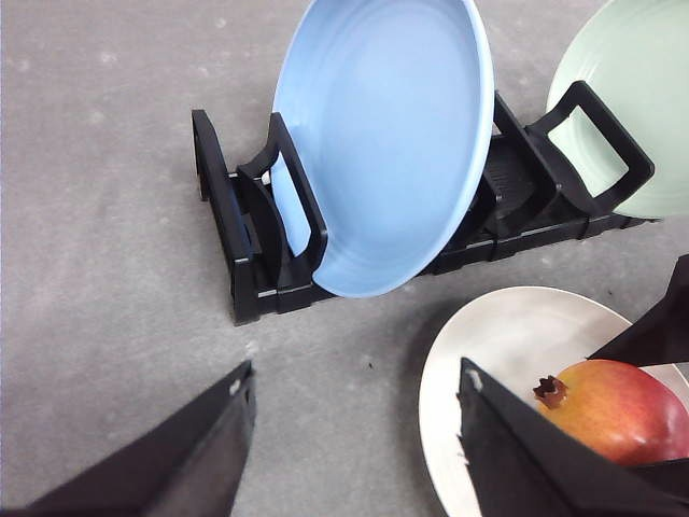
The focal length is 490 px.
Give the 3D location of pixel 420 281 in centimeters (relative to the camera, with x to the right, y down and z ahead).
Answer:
(4.8, 1.9, 38.2)

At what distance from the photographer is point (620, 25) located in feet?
1.40

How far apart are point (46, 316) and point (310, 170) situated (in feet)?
0.65

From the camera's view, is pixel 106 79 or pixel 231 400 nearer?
pixel 231 400

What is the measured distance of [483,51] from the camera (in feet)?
0.77

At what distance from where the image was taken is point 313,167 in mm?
367

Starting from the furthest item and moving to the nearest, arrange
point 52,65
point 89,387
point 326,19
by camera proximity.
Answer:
point 52,65 → point 326,19 → point 89,387

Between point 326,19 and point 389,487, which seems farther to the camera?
point 326,19

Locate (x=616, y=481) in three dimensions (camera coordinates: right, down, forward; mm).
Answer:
(40, 35, 76)

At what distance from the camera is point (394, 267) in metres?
0.28

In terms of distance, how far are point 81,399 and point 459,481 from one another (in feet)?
0.76

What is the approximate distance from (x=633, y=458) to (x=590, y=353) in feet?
0.50

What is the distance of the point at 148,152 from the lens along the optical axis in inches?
15.51

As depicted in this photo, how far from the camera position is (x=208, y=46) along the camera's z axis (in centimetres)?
47.6

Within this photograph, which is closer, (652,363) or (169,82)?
(652,363)

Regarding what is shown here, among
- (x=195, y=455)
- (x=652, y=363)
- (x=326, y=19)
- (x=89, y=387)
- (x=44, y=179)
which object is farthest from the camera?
(x=44, y=179)

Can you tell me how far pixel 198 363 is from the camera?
12.32 inches

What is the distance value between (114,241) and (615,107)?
431mm

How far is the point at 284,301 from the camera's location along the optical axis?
0.33 meters

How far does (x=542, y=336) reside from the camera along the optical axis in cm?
37.5

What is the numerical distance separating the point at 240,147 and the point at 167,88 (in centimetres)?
9.0

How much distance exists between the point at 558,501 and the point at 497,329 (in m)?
0.30

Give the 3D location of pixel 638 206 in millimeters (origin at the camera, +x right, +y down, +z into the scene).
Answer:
(233, -43, 409)
